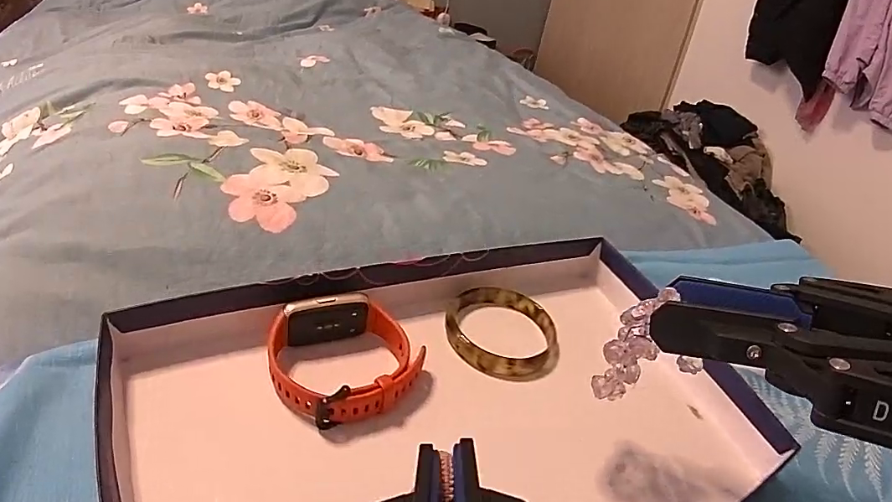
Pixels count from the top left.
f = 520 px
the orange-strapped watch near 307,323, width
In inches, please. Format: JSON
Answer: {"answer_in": 2.6}
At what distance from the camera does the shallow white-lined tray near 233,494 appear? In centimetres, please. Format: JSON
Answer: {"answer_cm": 18.4}
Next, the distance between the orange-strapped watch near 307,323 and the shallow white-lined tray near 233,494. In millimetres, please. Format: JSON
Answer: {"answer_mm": 88}
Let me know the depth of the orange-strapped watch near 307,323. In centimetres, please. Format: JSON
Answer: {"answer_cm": 23.8}
